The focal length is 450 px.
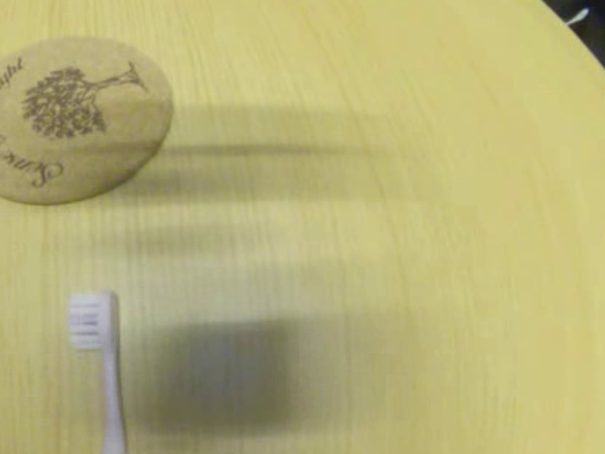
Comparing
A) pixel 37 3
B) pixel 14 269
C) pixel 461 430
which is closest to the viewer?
pixel 14 269

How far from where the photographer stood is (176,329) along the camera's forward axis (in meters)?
0.137

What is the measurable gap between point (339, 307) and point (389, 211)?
5.0cm

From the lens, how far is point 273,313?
0.488 ft

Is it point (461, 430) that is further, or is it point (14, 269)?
point (461, 430)

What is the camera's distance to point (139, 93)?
16.7cm

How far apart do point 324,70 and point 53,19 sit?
13.3cm

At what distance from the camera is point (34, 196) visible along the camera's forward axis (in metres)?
0.138

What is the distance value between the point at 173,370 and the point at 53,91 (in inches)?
5.45

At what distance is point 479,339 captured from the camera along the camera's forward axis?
0.172 m

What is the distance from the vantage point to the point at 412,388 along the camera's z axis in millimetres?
156

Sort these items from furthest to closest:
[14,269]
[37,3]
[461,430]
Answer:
[37,3] > [461,430] > [14,269]

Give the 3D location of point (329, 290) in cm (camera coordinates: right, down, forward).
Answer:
(1.0, 2.5, 15.8)

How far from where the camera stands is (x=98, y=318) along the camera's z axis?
0.128m

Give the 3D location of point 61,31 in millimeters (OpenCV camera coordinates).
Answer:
(-101, -116, 174)

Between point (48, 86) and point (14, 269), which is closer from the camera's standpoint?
point (14, 269)

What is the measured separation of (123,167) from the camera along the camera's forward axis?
15.2 centimetres

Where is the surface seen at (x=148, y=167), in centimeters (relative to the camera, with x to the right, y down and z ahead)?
(-5.5, -2.6, 15.6)

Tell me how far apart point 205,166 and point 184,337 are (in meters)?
0.072

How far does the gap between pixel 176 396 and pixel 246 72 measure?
152mm

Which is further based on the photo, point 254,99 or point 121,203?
point 254,99

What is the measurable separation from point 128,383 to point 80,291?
4.0 cm

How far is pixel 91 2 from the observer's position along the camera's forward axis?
7.30 inches
